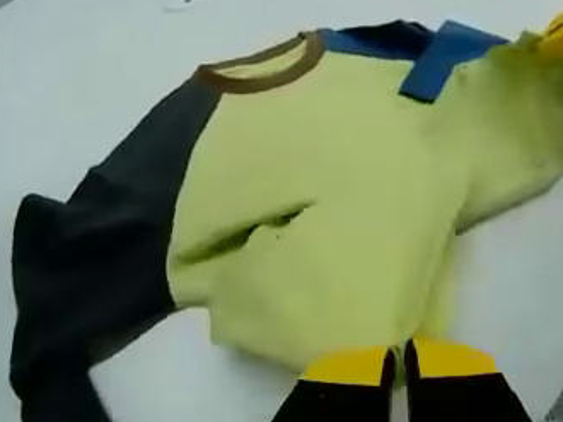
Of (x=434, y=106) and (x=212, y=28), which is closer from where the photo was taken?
(x=434, y=106)

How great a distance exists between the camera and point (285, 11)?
1.334 feet

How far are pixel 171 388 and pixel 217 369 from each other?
30 mm

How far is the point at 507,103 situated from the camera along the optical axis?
0.776ft

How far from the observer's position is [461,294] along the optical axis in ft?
0.633

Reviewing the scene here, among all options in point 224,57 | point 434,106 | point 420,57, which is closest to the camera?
point 434,106

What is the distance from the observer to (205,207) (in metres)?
0.240

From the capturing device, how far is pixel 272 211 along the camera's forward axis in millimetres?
235

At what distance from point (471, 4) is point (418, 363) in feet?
1.819

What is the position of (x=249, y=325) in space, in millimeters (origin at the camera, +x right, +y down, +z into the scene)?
(-16, 48, 151)

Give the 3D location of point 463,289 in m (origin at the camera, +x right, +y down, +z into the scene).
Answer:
(0.106, 0.050, 0.195)

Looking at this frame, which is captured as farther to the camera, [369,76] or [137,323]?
[369,76]

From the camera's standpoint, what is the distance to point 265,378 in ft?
0.591

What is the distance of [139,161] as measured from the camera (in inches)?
10.58

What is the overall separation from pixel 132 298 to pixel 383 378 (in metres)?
0.166

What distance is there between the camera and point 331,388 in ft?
0.285

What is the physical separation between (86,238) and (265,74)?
0.210 meters
